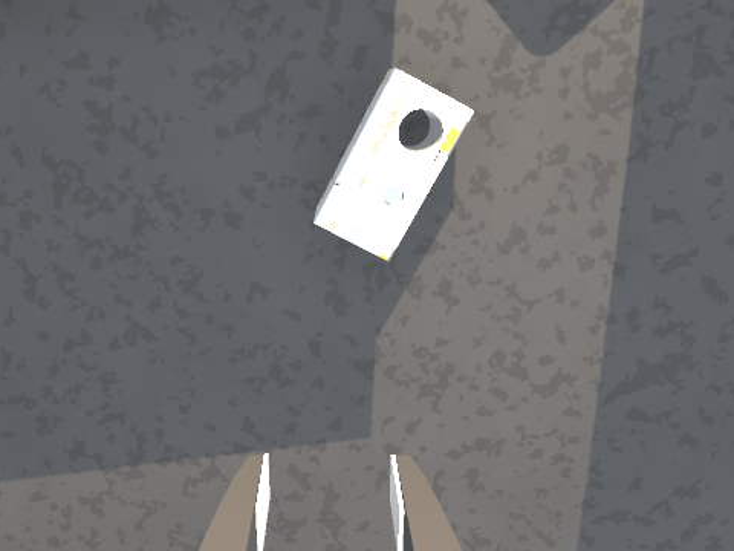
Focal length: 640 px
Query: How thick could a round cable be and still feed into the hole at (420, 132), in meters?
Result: 0.017 metres.
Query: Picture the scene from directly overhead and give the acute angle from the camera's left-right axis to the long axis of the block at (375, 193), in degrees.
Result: 61 deg.
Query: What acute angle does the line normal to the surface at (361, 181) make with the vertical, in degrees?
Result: 0 deg.
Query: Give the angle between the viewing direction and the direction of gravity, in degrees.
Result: 16 deg.
